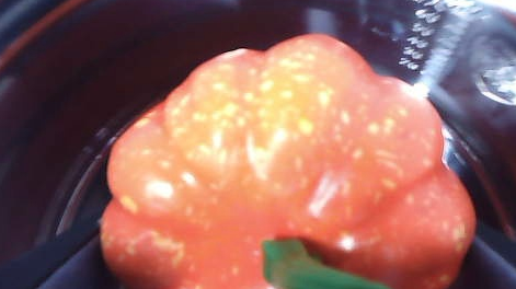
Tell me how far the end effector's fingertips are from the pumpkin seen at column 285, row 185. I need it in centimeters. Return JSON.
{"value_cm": 4.9}
